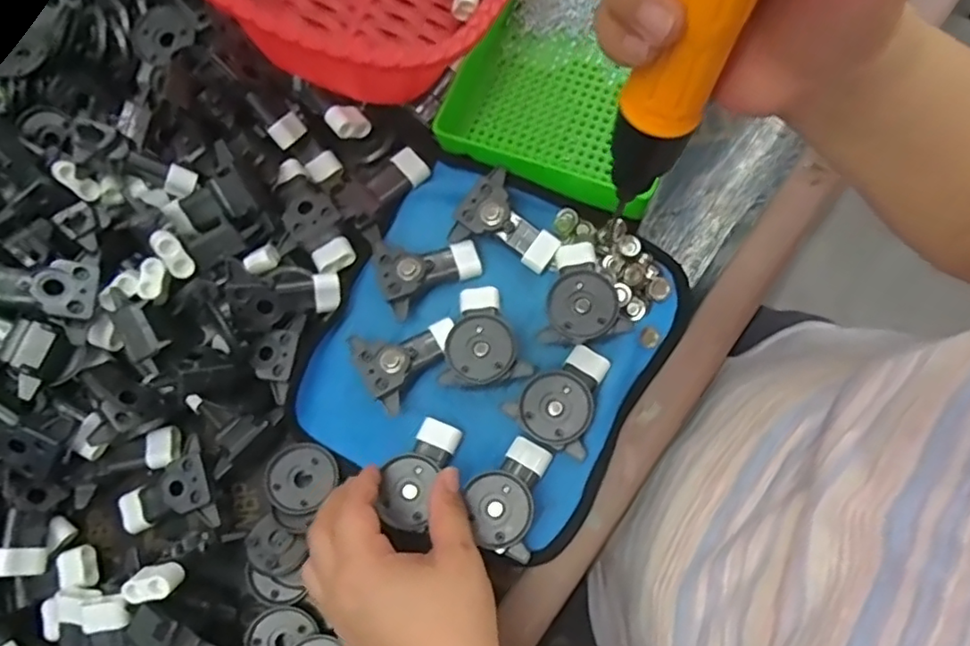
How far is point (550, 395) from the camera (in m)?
0.351
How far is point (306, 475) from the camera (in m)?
0.366
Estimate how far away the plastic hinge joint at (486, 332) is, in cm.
37.3
